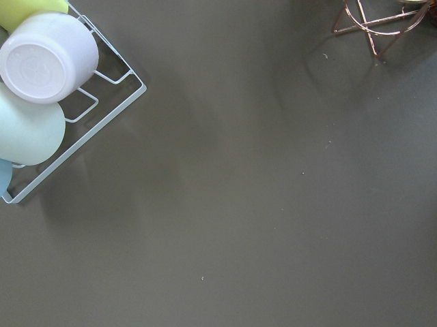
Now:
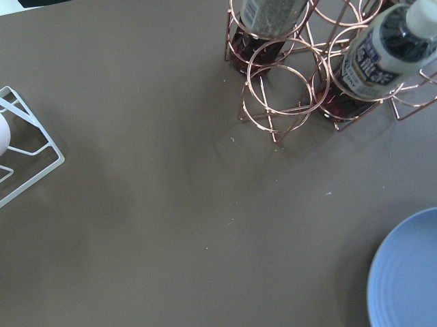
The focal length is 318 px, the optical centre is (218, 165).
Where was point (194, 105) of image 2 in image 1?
[281, 20]
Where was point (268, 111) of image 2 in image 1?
[365, 21]
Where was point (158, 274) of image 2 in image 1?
[252, 201]
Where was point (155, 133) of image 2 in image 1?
[239, 54]
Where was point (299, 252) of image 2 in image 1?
[407, 175]
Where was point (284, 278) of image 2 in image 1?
[390, 204]
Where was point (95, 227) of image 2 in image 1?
[184, 155]
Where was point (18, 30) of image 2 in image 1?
out of view
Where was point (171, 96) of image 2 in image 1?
[254, 12]
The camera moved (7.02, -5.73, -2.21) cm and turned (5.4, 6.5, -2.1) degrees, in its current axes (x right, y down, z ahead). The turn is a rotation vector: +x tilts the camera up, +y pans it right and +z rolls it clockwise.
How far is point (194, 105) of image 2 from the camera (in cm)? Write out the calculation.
Match in image 1: (281, 20)
Lens distortion: small
Without the rotation = (281, 20) rotated by (-5.4, -6.5, 2.1) degrees = (247, 58)
Disparity in x = 247 - 194 = 53 px
Pixels from centre = 247 - 218 = 29 px
Depth = (focal length * move right - pixels from centre * move ahead) / disparity = (318 * 7.02 - 29 * (-2.21)) / 53 = (2232.36 - (-64.09)) / 53 = 2296.45 / 53 = 43.3 cm
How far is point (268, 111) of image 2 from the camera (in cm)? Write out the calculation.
Match in image 1: (365, 21)
Lens distortion: small
Without the rotation = (365, 21) rotated by (-5.4, -6.5, 2.1) degrees = (323, 65)
Disparity in x = 323 - 268 = 55 px
Pixels from centre = 323 - 218 = 105 px
Depth = (focal length * move right - pixels from centre * move ahead) / disparity = (318 * 7.02 - 105 * (-2.21)) / 55 = (2232.36 - (-232.05)) / 55 = 2464.41 / 55 = 44.8 cm
